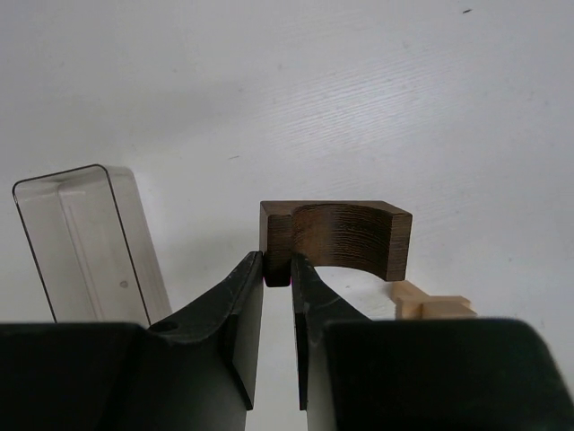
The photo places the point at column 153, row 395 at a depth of 4.2 cm.
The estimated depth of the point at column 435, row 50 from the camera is 35.2 cm.
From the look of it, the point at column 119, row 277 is 35.3 cm from the camera.
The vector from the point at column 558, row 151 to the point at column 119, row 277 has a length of 48.0 cm.
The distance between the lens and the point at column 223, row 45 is 33.6 cm.
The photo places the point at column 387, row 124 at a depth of 35.7 cm.
